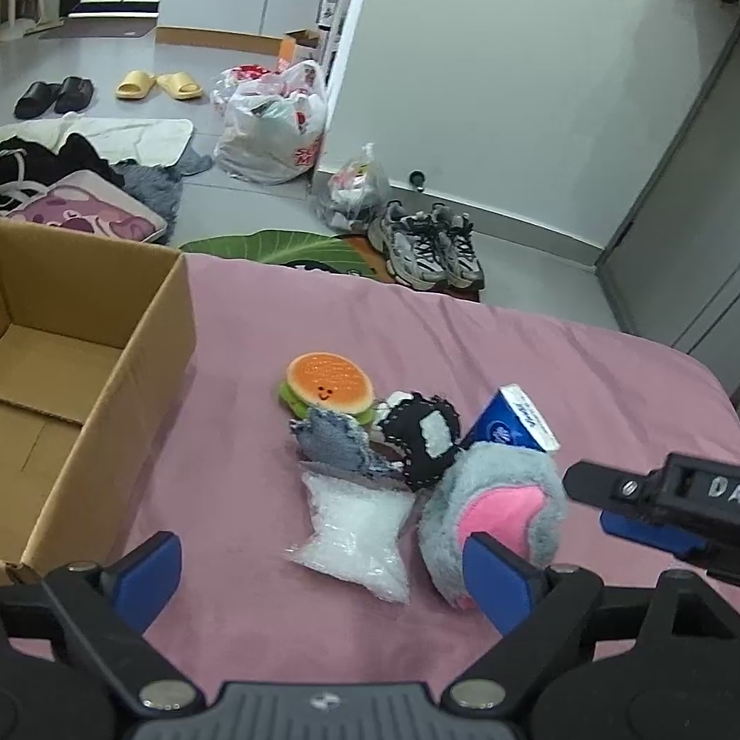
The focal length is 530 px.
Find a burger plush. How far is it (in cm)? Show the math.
Pixel: (329, 384)
Edge pixels: (280, 384), (373, 386)
Span in the image = sqrt((373 - 280)^2 + (386 - 384)^2) = 93 px
Physical span: about 6.0 cm
Distance from the camera = focal length * physical span / span in the image = 530 * 6.0 / 93 = 34.2 cm
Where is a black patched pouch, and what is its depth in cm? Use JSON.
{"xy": [422, 437], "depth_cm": 30.6}
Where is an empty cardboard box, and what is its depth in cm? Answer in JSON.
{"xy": [159, 381], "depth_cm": 27.4}
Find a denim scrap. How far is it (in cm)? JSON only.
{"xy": [336, 441], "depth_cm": 29.0}
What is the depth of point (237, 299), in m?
0.40
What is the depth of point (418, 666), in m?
0.26
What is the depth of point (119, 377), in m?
0.22
